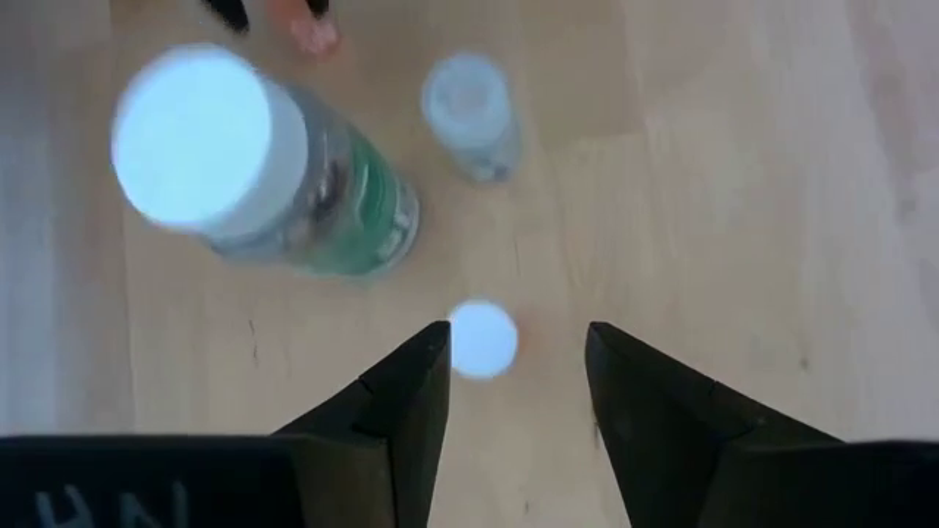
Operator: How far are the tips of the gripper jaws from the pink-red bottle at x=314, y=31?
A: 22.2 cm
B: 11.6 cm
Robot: A: 22.2 cm
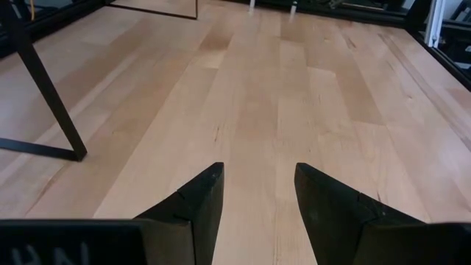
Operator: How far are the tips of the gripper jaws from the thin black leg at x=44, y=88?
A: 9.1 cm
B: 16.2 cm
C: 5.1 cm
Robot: B: 16.2 cm
